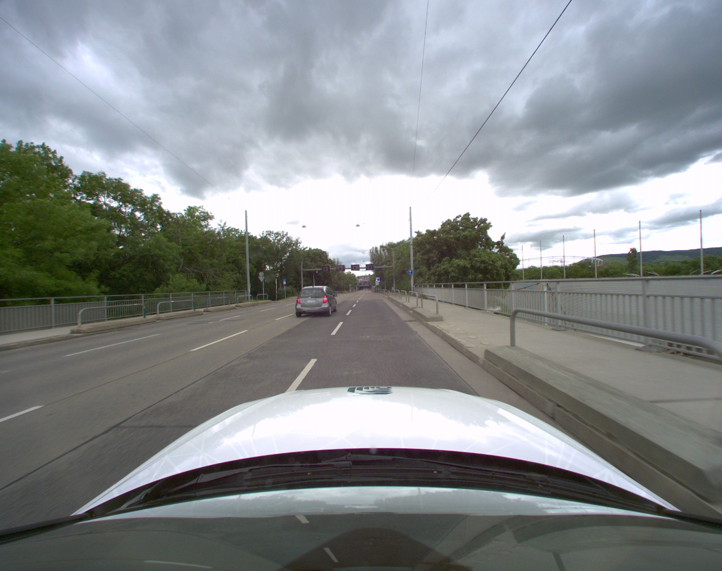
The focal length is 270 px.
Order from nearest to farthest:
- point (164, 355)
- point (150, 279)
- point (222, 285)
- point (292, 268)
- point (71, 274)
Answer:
point (164, 355)
point (71, 274)
point (150, 279)
point (222, 285)
point (292, 268)

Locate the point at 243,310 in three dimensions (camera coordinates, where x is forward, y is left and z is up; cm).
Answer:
(2099, 949, -202)

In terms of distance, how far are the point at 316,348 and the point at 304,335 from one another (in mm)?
1792

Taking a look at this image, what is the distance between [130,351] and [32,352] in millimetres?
3336

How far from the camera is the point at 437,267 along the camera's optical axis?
26.2m

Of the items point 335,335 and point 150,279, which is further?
point 150,279

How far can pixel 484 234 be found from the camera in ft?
74.4

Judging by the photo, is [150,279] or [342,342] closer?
[342,342]

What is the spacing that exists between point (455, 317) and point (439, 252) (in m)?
20.6

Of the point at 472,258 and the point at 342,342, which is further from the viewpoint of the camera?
the point at 472,258

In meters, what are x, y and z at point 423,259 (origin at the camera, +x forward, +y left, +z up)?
(28.44, -6.09, 2.47)

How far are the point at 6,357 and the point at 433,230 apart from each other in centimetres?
2610

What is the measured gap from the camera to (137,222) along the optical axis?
2766 cm

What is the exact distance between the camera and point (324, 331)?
905cm

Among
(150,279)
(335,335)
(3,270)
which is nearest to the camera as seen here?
(335,335)

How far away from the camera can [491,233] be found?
81.4 ft

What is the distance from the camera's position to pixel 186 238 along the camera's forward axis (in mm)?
26737

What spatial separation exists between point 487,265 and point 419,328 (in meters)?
14.8

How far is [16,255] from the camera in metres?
11.4

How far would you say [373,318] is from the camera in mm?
12297

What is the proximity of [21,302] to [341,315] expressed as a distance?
1401cm

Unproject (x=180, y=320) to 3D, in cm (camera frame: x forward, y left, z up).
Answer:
(1498, 1027, -198)

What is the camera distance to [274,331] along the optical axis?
9.21m
